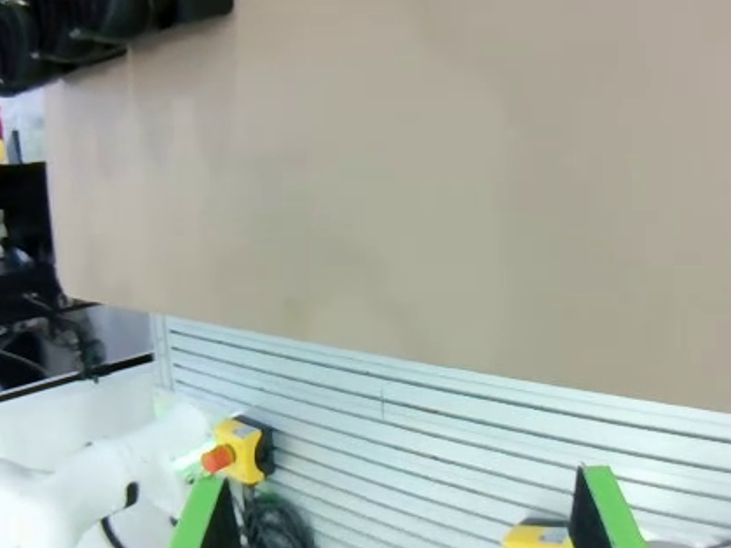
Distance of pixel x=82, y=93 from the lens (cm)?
It's roughly 87.3 centimeters from the lens.
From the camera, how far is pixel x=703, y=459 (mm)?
Maybe 522 millimeters.
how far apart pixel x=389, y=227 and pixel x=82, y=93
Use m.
Roughly 0.601 meters.
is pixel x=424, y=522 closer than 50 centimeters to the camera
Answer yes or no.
No.
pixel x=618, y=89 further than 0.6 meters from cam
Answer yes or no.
No.
